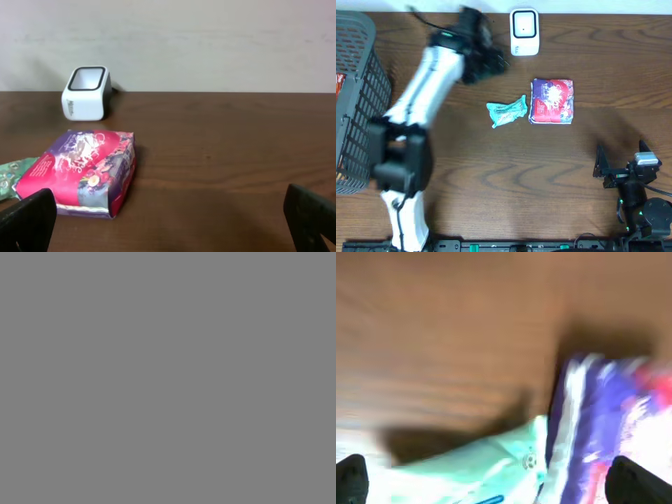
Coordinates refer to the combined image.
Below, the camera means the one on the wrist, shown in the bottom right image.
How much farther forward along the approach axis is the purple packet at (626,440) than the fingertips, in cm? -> around 10.1 cm
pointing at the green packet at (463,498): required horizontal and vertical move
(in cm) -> left 1.3 cm, down 8.8 cm
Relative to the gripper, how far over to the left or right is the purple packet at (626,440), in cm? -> right 10.0 cm
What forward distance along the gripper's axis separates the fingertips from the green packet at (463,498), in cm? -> around 6.5 cm
